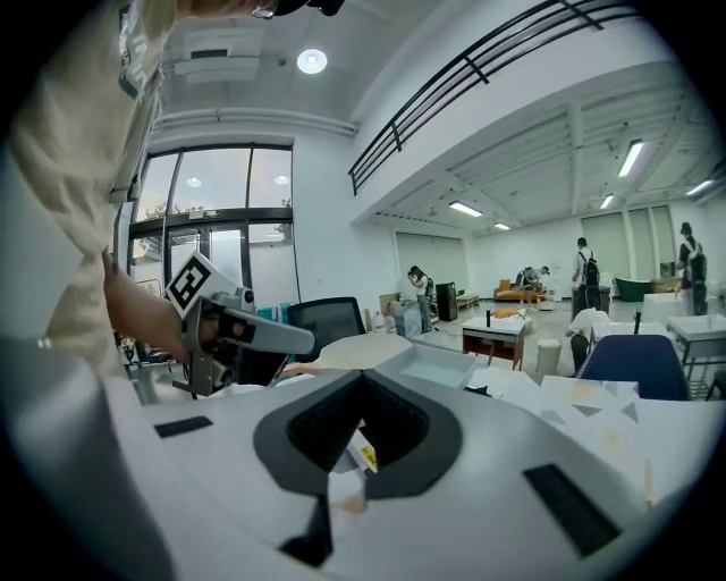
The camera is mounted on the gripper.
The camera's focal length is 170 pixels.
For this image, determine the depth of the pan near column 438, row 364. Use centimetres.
31.7

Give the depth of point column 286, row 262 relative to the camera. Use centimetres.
307.0

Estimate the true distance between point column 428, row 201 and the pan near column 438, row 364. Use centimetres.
357.6

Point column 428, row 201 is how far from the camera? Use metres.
3.140

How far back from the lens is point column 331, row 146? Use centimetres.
323.7

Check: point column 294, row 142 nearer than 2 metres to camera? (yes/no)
No

